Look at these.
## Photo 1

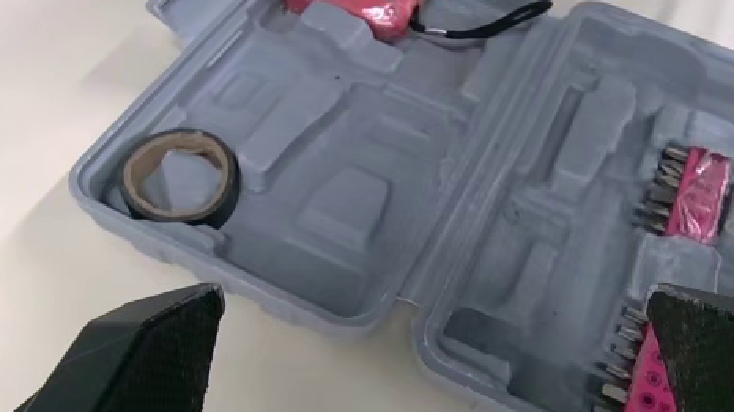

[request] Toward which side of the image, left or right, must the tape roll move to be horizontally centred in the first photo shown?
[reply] right
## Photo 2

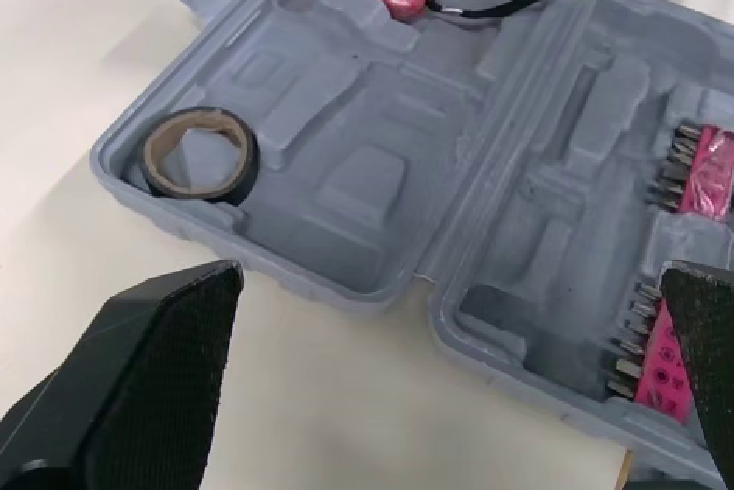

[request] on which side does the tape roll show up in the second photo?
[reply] left
